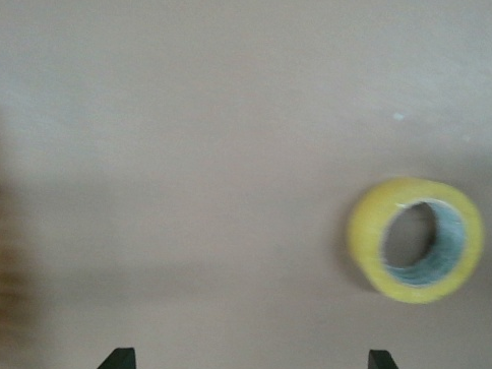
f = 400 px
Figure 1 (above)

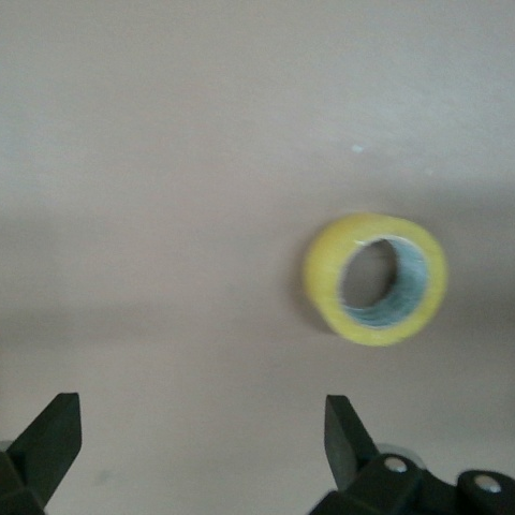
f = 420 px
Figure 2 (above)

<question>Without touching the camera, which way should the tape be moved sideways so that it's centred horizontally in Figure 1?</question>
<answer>left</answer>
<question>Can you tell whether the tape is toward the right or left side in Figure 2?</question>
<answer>right</answer>
